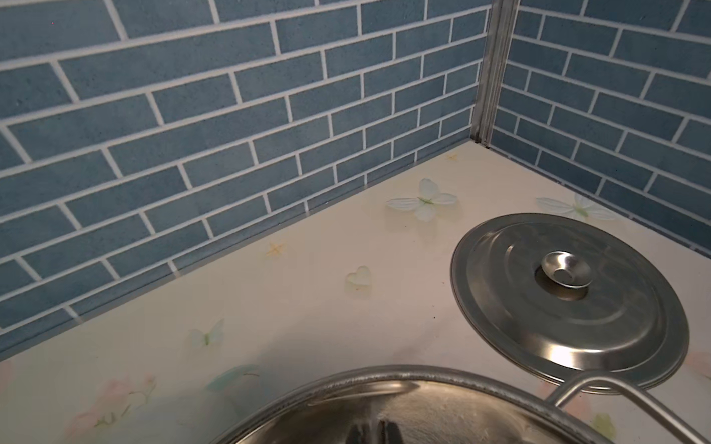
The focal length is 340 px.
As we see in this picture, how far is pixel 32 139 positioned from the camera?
1.119ft

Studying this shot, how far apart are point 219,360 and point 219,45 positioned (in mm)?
323

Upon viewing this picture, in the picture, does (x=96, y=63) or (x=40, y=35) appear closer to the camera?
(x=40, y=35)

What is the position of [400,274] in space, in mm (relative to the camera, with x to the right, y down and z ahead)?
(60, 67, 439)

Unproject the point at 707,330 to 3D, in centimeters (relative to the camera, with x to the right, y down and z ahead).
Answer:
(39.2, 11.2, 34.6)

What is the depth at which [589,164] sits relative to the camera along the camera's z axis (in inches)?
22.12

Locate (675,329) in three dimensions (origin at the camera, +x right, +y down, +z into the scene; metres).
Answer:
(0.354, 0.111, 0.347)

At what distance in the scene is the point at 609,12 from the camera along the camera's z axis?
1.534 feet

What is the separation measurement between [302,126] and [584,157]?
47.9 centimetres

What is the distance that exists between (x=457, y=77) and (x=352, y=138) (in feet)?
0.755

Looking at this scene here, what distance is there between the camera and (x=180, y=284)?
454mm

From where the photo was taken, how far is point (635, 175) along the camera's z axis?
51.1cm

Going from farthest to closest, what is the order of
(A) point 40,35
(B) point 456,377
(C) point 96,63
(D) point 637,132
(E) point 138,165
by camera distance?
(D) point 637,132 > (E) point 138,165 > (C) point 96,63 > (A) point 40,35 > (B) point 456,377

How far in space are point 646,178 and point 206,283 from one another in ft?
2.177

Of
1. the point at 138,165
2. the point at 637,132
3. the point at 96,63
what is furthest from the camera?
the point at 637,132

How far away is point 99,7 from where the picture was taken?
32.3 centimetres

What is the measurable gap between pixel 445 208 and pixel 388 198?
9.4 cm

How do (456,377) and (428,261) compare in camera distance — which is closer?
(456,377)

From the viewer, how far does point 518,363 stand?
338 millimetres

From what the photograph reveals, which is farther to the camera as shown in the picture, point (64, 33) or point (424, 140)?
point (424, 140)

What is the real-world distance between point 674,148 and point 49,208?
784 mm

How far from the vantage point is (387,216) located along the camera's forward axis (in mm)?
525

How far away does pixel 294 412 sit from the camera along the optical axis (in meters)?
0.160
